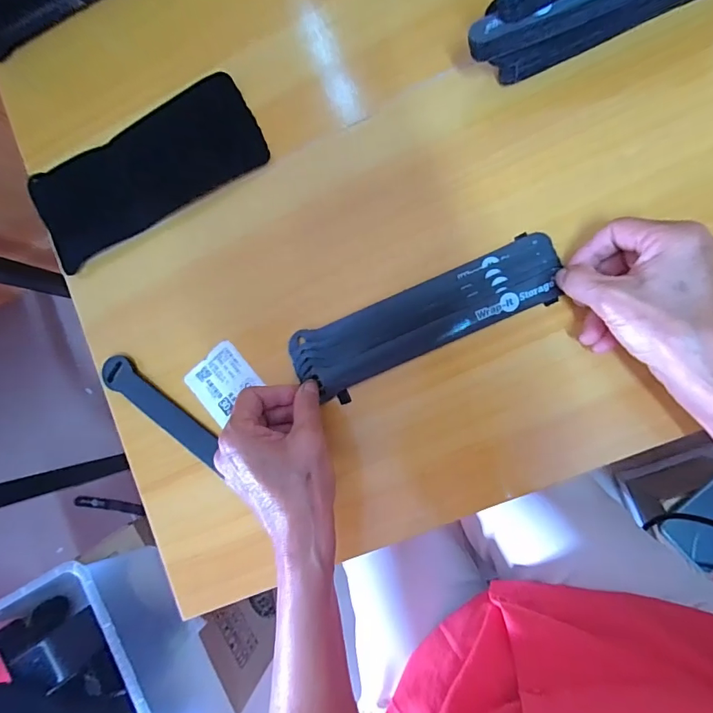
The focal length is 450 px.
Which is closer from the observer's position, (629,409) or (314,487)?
(314,487)

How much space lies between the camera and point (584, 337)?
293 millimetres

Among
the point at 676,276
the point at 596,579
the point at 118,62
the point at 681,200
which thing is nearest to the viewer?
the point at 676,276

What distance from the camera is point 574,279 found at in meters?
0.275

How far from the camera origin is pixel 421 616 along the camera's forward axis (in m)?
0.389

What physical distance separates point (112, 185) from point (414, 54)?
0.852 ft

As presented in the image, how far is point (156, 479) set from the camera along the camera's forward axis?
0.356 m

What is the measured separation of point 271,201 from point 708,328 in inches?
11.21

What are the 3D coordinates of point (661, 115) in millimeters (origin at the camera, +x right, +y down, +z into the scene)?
(204, -162, 303)

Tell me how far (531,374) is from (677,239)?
11.4 cm

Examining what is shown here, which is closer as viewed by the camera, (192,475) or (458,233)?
(458,233)

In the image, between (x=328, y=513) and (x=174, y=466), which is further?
(x=174, y=466)

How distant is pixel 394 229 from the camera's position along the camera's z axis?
32.5 cm

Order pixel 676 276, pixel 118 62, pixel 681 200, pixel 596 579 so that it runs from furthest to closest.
1. pixel 118 62
2. pixel 596 579
3. pixel 681 200
4. pixel 676 276

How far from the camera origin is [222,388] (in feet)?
1.148

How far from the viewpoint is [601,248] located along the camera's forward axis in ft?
0.940

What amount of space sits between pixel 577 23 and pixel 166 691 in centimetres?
71.6

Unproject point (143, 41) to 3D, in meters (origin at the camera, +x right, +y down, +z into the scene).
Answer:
(-0.204, -0.302, 0.432)

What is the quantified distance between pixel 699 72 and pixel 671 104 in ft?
0.099

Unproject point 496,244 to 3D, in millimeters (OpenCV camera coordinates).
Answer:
(99, -79, 320)

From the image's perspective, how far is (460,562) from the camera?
42.1cm

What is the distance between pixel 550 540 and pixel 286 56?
438 mm

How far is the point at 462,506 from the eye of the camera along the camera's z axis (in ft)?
1.022
